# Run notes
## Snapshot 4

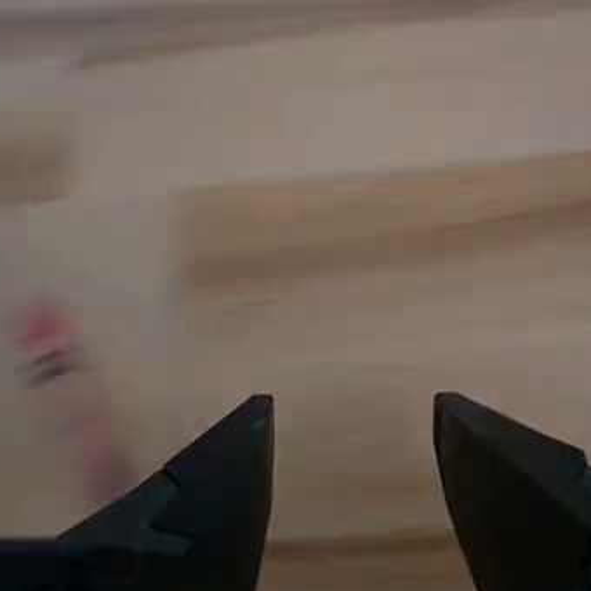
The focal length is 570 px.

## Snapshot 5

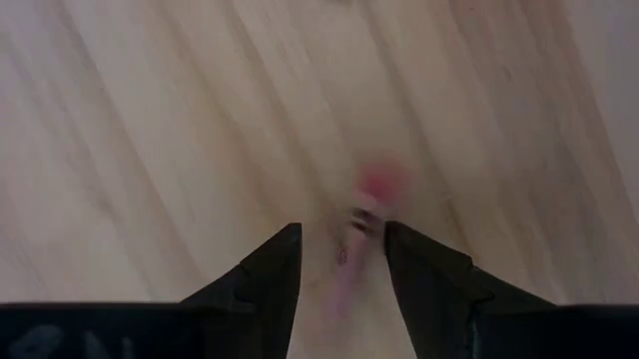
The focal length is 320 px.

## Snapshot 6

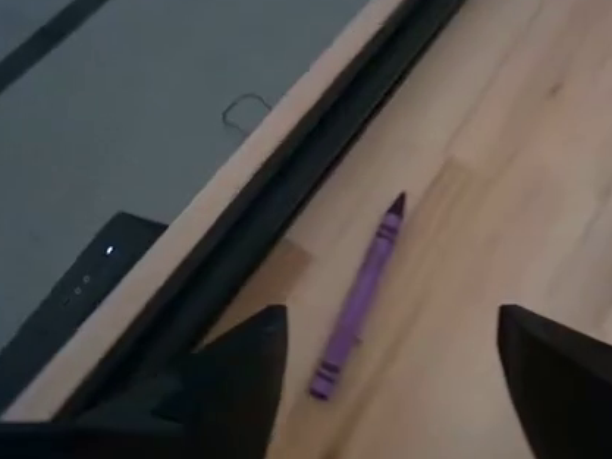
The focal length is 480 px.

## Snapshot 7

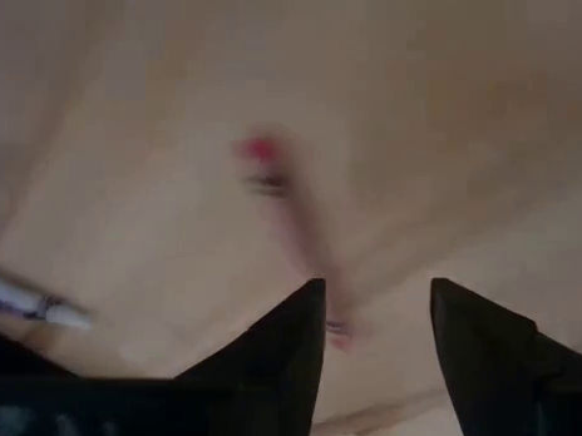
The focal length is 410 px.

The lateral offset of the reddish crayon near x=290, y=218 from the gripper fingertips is 2.8 cm to the left.
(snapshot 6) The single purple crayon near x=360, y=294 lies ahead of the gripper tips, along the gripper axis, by 7.0 cm.
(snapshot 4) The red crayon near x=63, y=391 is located 8.2 cm from the end effector's fingertips.
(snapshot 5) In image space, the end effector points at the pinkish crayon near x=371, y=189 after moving up.
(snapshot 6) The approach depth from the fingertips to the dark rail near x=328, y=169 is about 10.3 cm.
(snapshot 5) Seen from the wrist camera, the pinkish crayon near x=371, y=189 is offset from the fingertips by 0.5 cm to the right.
